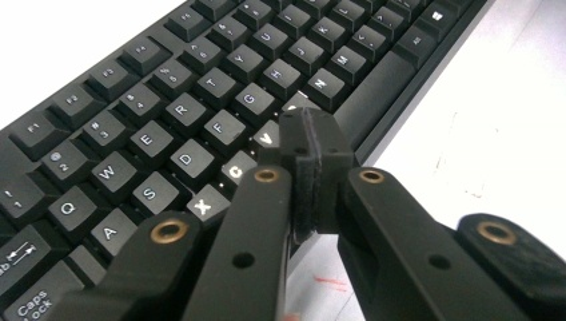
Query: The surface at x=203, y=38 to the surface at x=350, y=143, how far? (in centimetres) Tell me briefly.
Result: roughly 8.8 cm
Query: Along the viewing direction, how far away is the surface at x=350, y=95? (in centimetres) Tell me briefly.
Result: 13.3 cm from the camera.
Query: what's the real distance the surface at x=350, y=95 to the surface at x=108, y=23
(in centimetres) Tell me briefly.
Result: ~15.3 cm
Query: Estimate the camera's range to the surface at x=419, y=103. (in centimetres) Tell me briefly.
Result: Looks like 15.5 cm.
